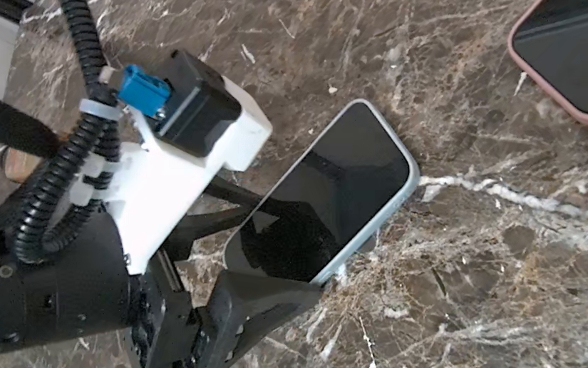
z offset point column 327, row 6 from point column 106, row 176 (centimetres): 13.7
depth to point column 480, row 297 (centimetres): 23.4
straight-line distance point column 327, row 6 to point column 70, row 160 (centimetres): 22.6
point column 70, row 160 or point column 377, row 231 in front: point column 70, row 160
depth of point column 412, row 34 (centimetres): 30.7
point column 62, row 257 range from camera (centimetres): 23.7
